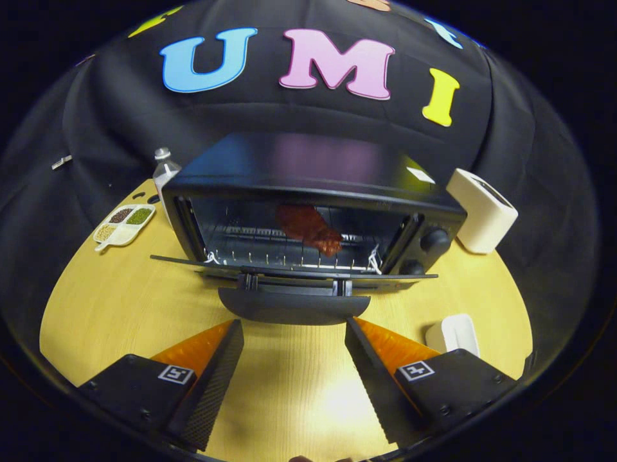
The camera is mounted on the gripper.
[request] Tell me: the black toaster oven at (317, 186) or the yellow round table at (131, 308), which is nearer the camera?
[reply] black toaster oven
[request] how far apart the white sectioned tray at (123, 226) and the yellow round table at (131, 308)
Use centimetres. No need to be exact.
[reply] 25
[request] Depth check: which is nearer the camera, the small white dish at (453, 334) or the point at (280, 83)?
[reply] small white dish at (453, 334)
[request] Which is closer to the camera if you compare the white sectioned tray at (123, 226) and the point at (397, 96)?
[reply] white sectioned tray at (123, 226)
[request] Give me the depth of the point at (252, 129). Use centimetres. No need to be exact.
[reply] 61
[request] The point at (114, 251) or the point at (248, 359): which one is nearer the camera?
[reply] point at (248, 359)
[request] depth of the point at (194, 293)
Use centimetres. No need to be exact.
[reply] 26
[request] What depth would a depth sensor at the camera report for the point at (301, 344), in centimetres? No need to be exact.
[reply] 22
